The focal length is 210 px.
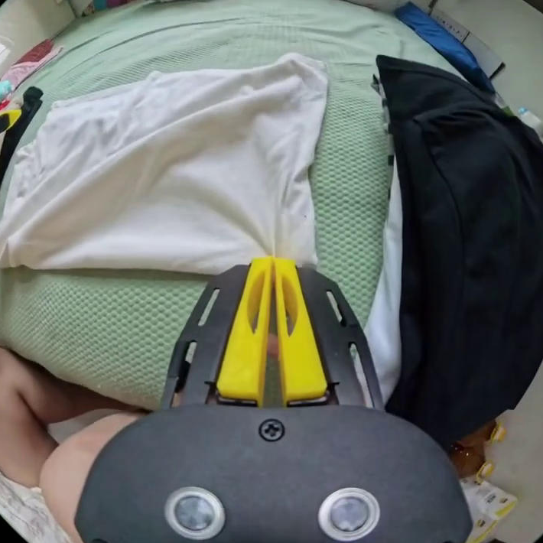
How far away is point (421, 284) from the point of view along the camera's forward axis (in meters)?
0.144

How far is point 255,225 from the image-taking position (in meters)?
0.191

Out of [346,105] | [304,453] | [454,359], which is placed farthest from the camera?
[346,105]

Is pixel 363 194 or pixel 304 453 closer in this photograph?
pixel 304 453

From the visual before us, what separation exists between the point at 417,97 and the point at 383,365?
0.269 m

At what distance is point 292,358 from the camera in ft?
0.229

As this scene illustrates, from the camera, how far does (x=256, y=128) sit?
0.700ft

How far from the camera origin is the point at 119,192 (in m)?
0.195

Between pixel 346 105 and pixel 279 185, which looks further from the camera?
pixel 346 105

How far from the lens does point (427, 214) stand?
14.2cm

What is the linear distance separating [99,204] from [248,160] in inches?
7.03

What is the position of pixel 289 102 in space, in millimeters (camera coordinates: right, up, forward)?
(21, 215, 222)

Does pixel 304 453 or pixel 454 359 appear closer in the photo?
pixel 304 453

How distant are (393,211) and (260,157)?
0.483 ft

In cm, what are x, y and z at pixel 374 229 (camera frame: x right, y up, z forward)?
(11.5, 4.7, 21.9)

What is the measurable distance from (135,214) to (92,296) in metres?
0.100

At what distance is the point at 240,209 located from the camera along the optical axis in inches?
7.60

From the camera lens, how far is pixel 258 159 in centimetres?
20.7

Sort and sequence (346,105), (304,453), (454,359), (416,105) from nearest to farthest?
(304,453)
(454,359)
(416,105)
(346,105)

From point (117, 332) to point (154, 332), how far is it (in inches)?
1.78

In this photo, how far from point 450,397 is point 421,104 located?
0.880 ft

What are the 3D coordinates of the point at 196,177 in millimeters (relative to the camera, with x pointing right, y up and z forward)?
(-77, 94, 197)

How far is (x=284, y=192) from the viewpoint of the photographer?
0.197 metres
